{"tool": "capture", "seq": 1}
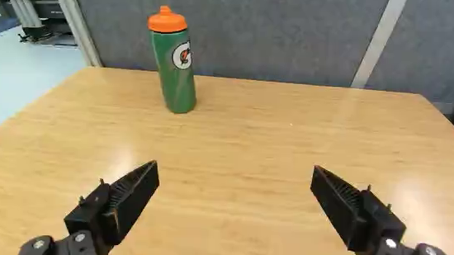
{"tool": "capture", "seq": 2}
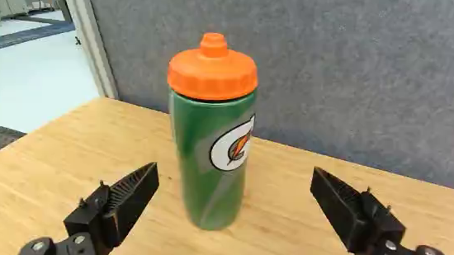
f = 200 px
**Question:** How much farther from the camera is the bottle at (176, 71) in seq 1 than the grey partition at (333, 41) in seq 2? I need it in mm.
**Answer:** 121 millimeters.

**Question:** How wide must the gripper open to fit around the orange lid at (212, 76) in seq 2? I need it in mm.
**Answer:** Around 65 millimeters.

